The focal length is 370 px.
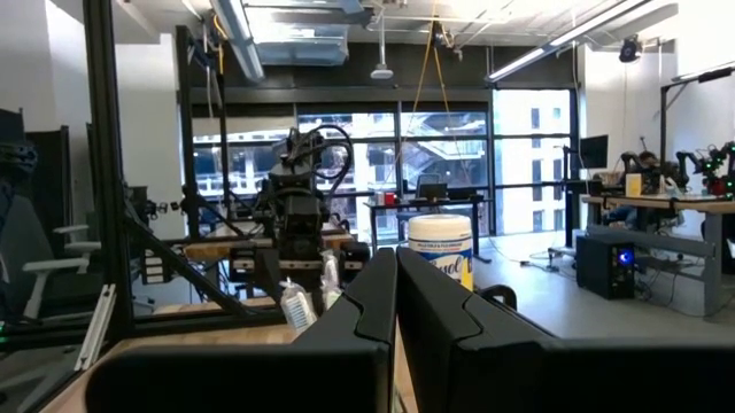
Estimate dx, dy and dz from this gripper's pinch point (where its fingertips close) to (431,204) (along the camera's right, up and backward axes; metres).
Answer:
(0.693, 0.005, -3.942)

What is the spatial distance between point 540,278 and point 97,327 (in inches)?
143.33

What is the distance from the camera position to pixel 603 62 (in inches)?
195.82

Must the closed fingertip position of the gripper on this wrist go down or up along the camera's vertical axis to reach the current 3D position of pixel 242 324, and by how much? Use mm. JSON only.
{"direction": "down", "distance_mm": 217}

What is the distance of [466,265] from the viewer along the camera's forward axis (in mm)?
602

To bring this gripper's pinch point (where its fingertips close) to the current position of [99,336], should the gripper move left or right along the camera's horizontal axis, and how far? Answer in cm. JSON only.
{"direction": "left", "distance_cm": 46.2}

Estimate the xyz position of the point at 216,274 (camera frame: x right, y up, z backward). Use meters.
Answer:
(-0.680, -0.325, -1.701)

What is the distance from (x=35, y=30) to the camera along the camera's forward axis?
10.599 feet

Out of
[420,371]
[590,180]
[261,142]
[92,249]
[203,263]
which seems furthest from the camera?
[261,142]

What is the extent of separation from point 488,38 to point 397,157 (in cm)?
189.7

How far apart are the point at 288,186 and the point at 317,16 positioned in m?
3.77

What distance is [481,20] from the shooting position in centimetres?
428.4

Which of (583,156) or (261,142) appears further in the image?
(261,142)

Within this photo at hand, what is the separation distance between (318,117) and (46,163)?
2775mm

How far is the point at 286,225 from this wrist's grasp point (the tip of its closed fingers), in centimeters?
37.7

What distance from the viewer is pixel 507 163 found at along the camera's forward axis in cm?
508.7

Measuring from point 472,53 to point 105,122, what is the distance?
5.01 metres

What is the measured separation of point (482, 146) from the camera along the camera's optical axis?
16.554ft

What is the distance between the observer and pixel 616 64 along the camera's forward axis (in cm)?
499.4

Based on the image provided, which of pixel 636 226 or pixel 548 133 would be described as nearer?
pixel 636 226

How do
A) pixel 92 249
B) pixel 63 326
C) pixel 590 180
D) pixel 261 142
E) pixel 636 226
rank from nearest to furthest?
pixel 63 326, pixel 92 249, pixel 636 226, pixel 590 180, pixel 261 142

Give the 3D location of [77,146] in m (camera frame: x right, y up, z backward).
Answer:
(-2.705, 0.536, -3.480)

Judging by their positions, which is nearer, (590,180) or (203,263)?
(203,263)

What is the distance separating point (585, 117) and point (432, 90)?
2.09 m

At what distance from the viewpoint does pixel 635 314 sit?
264.6cm

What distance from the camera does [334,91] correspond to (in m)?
4.75

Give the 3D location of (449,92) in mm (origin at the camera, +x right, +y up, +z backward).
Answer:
(1101, 1463, -4927)
